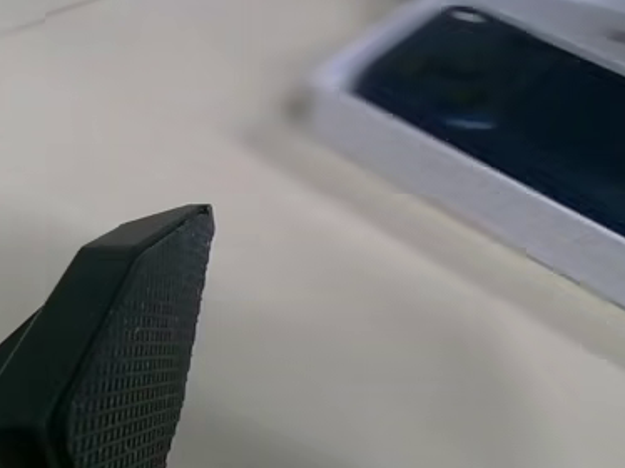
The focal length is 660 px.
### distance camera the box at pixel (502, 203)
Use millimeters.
179 mm

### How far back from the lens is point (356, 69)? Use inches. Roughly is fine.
8 in

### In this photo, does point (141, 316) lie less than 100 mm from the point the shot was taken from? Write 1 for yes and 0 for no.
1

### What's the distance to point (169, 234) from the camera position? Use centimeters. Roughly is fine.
9 cm

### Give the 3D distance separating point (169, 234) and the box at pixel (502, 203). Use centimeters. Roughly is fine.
12 cm

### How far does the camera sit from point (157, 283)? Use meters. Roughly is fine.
0.08 m

